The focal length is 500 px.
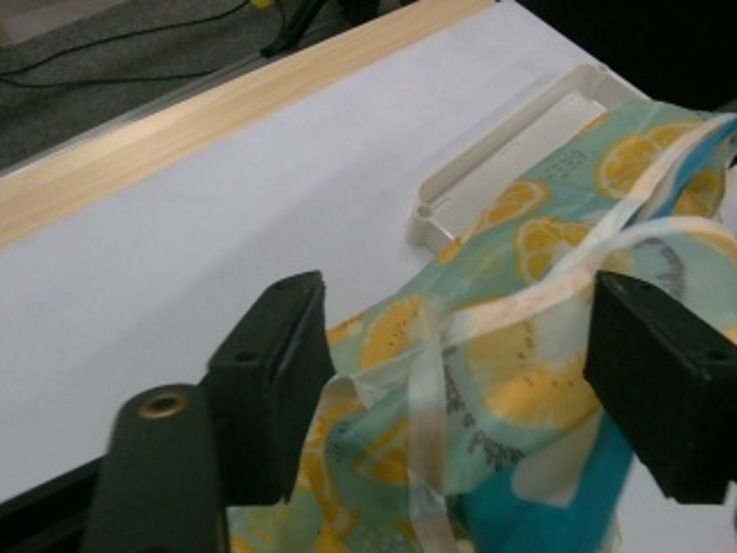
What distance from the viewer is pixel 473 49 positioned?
559mm

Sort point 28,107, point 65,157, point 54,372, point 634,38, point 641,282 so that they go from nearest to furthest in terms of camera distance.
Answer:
point 641,282, point 54,372, point 65,157, point 634,38, point 28,107

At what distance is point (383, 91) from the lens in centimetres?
50.0

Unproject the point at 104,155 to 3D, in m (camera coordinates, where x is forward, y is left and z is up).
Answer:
(0.432, 0.217, 0.100)

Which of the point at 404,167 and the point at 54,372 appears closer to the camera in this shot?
the point at 54,372

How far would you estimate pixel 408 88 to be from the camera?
507 mm

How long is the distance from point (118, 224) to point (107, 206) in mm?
20

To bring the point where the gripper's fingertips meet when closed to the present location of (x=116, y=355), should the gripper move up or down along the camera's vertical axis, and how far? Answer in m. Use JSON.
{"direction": "down", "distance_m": 0.044}

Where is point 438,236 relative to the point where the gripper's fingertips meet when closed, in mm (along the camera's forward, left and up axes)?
(279, -37, 39)

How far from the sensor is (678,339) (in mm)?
70

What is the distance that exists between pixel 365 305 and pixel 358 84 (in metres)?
0.245

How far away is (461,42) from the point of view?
0.563 meters

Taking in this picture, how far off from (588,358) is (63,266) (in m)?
0.366

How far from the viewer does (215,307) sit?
1.187 feet

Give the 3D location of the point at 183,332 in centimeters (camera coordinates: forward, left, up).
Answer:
(34.9, 12.4, -3.8)

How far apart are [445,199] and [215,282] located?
0.671 ft

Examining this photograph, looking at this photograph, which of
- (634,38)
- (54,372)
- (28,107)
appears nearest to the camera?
(54,372)

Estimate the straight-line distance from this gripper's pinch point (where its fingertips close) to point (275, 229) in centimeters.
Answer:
30.7

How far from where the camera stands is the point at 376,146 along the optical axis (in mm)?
462

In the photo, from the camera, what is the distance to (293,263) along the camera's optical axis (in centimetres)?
38.9

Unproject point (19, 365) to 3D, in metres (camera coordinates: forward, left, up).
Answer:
(0.325, 0.213, -0.055)

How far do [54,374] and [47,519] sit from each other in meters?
0.301

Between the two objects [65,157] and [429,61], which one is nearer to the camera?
[65,157]

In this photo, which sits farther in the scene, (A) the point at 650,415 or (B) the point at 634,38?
(B) the point at 634,38

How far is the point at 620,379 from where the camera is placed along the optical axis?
84 mm

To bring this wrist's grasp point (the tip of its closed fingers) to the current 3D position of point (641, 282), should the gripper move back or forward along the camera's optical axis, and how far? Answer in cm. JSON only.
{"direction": "back", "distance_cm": 2.2}

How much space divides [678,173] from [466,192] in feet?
0.974
